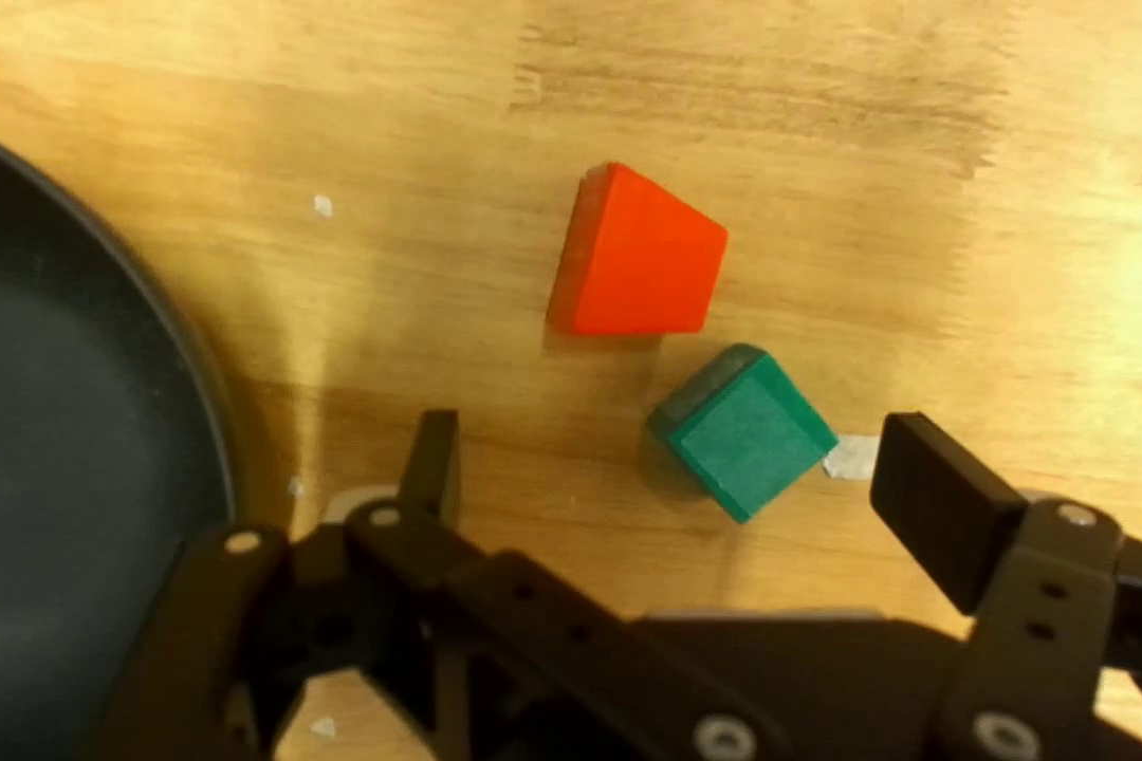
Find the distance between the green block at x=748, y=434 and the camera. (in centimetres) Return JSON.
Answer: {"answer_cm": 19.8}
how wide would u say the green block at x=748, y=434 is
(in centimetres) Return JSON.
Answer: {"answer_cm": 3.5}
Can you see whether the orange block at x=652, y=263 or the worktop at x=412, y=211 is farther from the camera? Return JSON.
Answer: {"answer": "worktop"}
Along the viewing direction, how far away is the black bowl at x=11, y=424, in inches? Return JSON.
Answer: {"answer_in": 8.2}
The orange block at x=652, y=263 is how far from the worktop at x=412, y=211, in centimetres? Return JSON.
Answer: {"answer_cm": 7.1}
